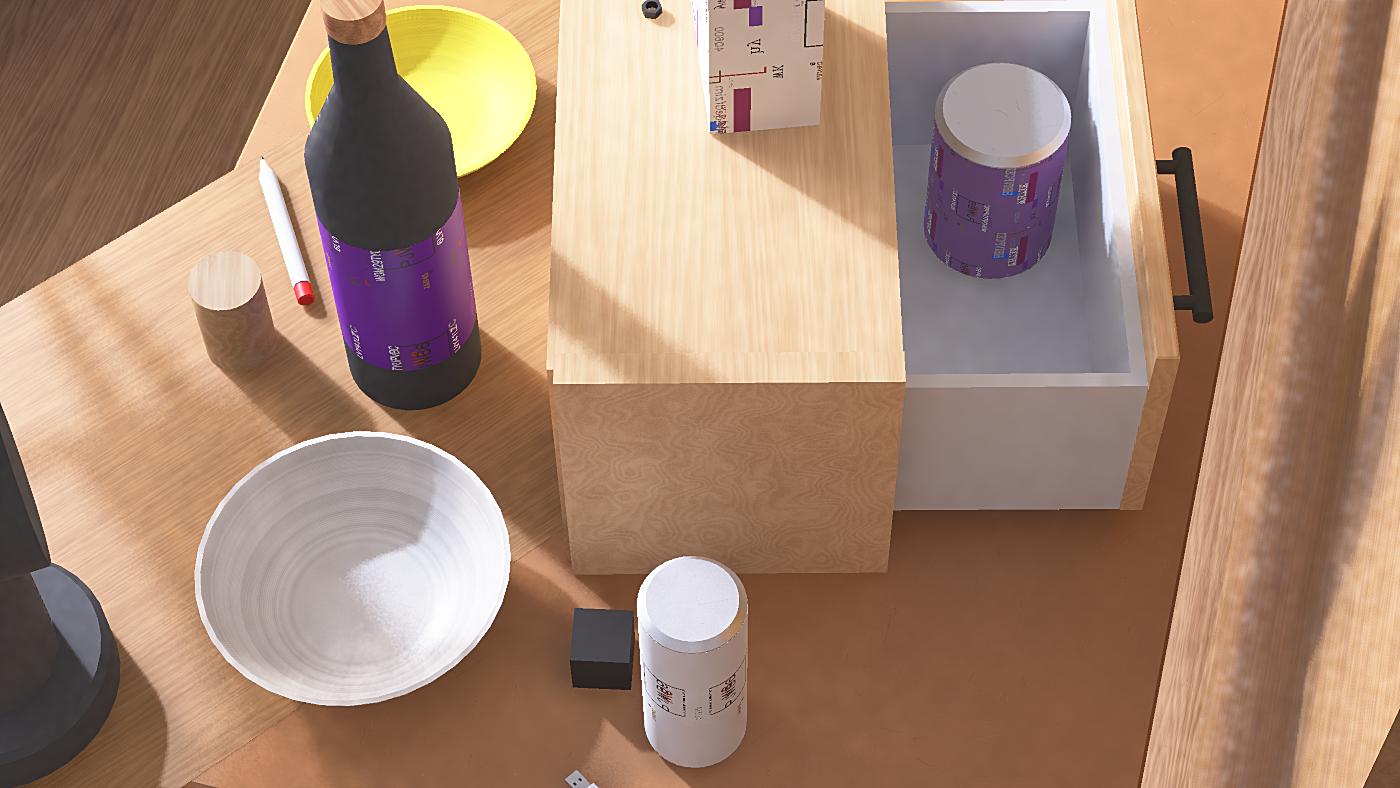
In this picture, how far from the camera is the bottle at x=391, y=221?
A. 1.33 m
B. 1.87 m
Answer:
A
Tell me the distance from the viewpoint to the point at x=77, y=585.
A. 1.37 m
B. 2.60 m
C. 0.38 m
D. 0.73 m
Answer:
A
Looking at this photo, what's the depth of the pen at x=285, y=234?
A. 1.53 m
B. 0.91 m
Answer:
A
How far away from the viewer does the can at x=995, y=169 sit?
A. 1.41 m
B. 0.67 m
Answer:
A
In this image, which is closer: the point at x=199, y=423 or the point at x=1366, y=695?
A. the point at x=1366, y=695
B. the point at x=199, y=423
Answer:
A
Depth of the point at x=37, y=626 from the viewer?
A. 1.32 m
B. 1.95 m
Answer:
A
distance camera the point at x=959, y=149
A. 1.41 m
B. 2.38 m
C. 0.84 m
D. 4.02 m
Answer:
A
